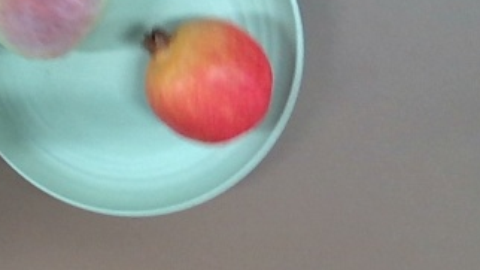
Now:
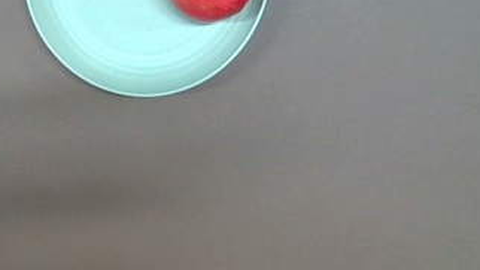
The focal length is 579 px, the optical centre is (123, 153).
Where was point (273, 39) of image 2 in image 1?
[291, 150]
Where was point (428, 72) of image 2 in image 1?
out of view
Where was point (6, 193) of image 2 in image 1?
out of view
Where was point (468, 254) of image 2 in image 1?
out of view
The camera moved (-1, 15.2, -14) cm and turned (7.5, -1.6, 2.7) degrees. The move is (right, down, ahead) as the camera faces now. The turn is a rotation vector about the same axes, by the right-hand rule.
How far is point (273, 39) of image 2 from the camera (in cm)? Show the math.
In image 1: (291, 150)
Lens distortion: small
Corrected for the turn = (291, 150) rotated by (-7.5, 1.6, -2.7) degrees = (311, 218)
Disparity in y = 218 - 39 = 179 px
Pixels from centre = 218 - 153 = 65 px
Depth = (focal length * move down - pixels from centre * move ahead) / disparity = (579 * 15.2 - 65 * (-14)) / 179 = (8800.8 - (-910)) / 179 = 9710.8 / 179 = 54.3 cm
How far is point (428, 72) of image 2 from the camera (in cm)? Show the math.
In image 1: out of view, so can't triangulate
Depth: about 53.0 cm
